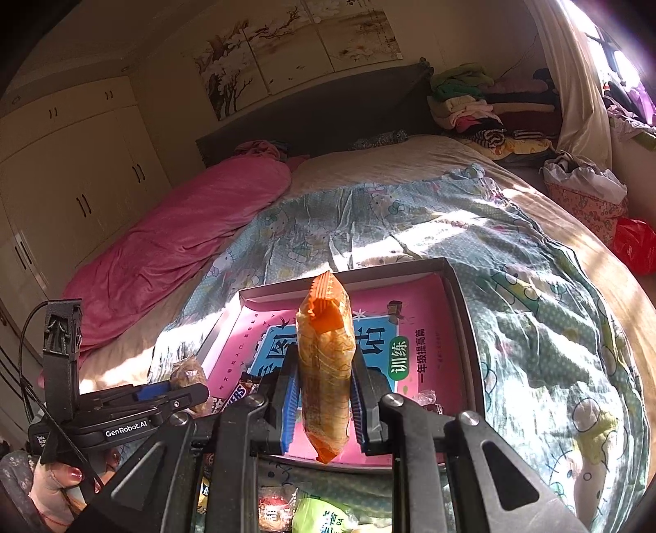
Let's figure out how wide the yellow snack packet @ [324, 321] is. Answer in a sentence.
A gripper closing on the yellow snack packet @ [324, 321] needs an opening of about 2.1cm.

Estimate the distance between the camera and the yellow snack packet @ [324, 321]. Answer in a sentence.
Looking through the camera, the yellow snack packet @ [324, 321] is about 9.7cm away.

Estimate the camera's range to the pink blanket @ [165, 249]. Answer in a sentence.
The camera is separated from the pink blanket by 59.2cm.

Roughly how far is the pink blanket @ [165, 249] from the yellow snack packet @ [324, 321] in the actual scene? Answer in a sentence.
A straight line from the pink blanket @ [165, 249] to the yellow snack packet @ [324, 321] would be 67.5cm long.

